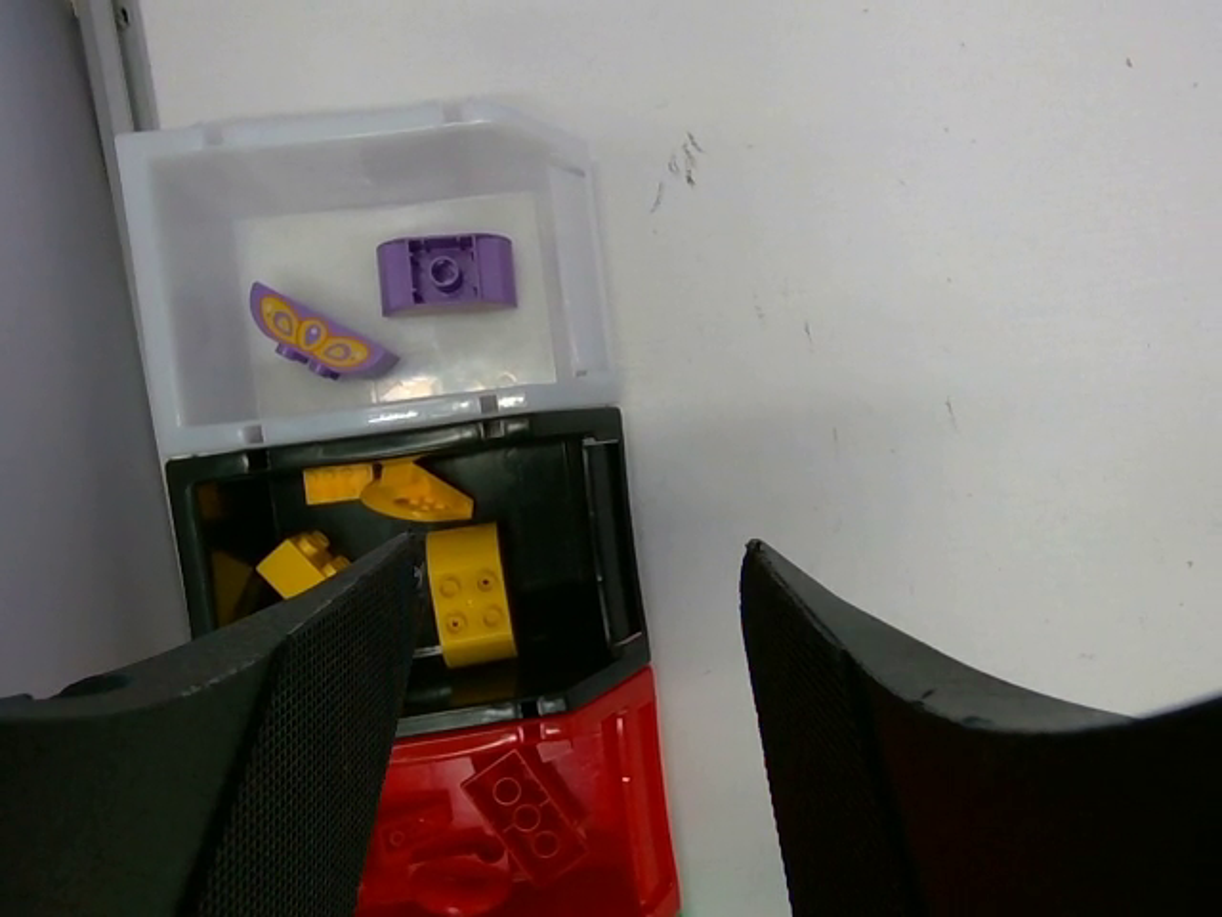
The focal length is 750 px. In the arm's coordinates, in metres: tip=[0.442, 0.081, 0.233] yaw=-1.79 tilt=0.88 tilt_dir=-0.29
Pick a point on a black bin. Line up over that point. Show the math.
Black bin: at (606, 537)
Going straight down, the gripper lands at: (564, 498)
Gap right in the picture: about 0.018 m
Gap up in the picture: about -0.016 m
Picture right, in the arm's axes = (cos(yaw), sin(yaw)) = (cos(-1.79), sin(-1.79)) = (-0.217, -0.976)
Picture up, in the arm's axes = (-sin(yaw), cos(yaw)) = (0.976, -0.217)
Move = gap right * picture right + gap up * picture up = 0.018 * (-0.217, -0.976) + (-0.016) * (0.976, -0.217) = (-0.020, -0.014) m
Goal = tip + move = (0.442, 0.081) + (-0.020, -0.014) = (0.422, 0.067) m
Length of the move = sqrt((-0.020)^2 + (-0.014)^2) = 0.024 m
Lined up already (within 0.02 m)? 0.024 >= 0.02, so no
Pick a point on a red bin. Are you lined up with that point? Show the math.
Red bin: at (646, 801)
Going straight down, the gripper lands at: (564, 498)
Gap right in the picture: about 0.038 m
Gap up in the picture: about -0.137 m
Picture right, in the arm's axes = (cos(yaw), sin(yaw)) = (cos(-1.79), sin(-1.79)) = (-0.217, -0.976)
Picture up, in the arm's axes = (-sin(yaw), cos(yaw)) = (0.976, -0.217)
Move = gap right * picture right + gap up * picture up = 0.038 * (-0.217, -0.976) + (-0.137) * (0.976, -0.217) = (-0.142, -0.007) m
Goal = tip + move = (0.442, 0.081) + (-0.142, -0.007) = (0.300, 0.074) m
Length of the move = sqrt((-0.142)^2 + (-0.007)^2) = 0.142 m
Lined up (within 0.02 m)? 0.142 >= 0.02, so no
